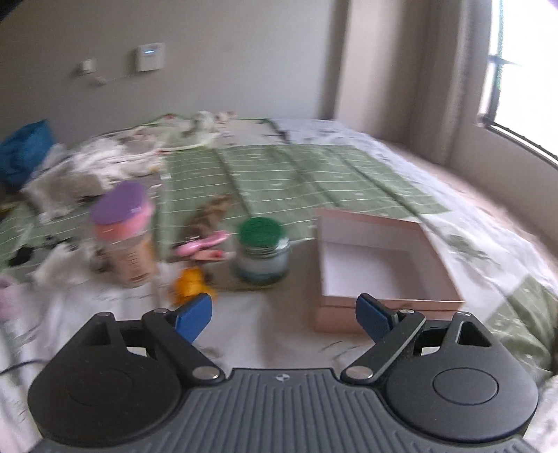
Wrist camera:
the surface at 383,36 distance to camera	129.9 centimeters
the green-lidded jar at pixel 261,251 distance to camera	33.6 centimeters
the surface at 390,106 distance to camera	164.9 centimeters
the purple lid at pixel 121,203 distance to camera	28.6 centimeters
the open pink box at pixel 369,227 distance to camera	44.2 centimeters
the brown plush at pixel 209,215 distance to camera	45.9 centimeters
